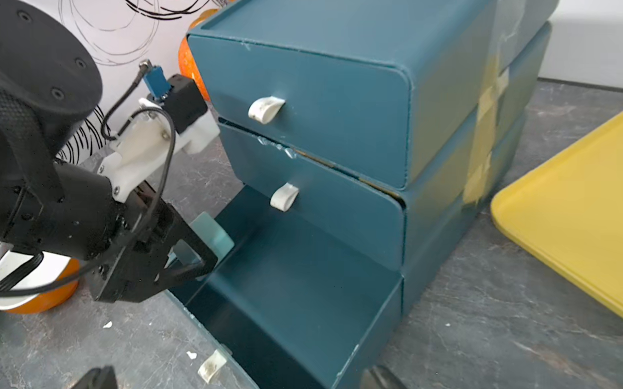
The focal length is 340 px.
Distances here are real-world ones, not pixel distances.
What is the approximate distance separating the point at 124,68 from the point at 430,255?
0.672 meters

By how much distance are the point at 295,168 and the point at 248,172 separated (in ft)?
0.255

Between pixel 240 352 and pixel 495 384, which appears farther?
pixel 240 352

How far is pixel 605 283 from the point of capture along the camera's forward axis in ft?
1.041

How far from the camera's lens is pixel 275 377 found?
0.292 metres

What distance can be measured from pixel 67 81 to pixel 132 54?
0.640 m

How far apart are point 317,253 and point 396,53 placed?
0.235 metres

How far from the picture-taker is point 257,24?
0.747ft

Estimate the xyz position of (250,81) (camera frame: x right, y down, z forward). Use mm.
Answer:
(-44, -74, 233)

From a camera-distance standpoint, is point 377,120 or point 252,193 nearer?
point 377,120

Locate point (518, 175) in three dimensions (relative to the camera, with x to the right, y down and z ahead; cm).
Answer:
(20.6, -1.8, 40.4)

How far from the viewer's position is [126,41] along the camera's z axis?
2.080 feet

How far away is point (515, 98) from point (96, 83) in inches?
11.89

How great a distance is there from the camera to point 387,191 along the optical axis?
0.219 metres

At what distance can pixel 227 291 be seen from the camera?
352mm

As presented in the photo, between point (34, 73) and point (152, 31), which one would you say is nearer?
point (34, 73)

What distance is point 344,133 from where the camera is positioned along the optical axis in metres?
0.205

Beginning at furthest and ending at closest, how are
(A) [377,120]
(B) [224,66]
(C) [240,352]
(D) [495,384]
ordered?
1. (C) [240,352]
2. (D) [495,384]
3. (B) [224,66]
4. (A) [377,120]

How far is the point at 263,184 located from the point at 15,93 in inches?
8.68

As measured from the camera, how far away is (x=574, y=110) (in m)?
0.455

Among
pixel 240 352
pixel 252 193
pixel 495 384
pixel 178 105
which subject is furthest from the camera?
pixel 252 193

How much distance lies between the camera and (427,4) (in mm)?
193

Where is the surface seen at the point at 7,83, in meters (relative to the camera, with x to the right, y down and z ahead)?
(-0.112, -0.039, 0.103)
